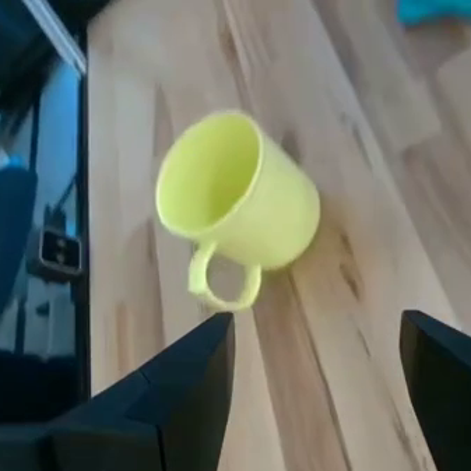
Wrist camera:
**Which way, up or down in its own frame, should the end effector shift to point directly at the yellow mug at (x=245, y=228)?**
down

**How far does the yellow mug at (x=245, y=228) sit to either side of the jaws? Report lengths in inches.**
left 1.2 inches

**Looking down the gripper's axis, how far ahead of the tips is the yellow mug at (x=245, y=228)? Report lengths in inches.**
6.6 inches

